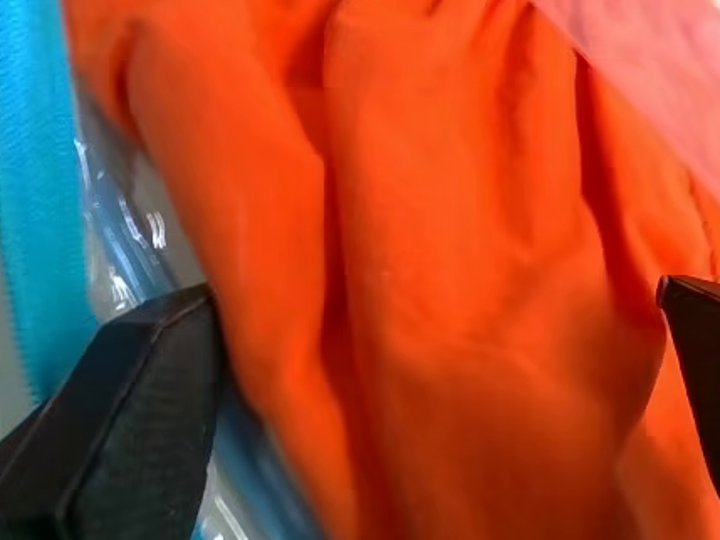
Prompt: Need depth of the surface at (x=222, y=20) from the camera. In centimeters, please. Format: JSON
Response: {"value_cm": 10.1}

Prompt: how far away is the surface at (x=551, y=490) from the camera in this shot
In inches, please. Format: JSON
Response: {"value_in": 3.4}

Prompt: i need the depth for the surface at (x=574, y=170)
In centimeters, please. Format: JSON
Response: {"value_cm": 11.1}

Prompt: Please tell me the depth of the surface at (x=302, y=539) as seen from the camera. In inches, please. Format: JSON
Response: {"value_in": 3.5}

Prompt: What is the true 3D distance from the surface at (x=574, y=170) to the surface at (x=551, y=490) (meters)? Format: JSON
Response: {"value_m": 0.054}

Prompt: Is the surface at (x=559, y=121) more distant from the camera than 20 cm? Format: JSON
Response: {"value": false}

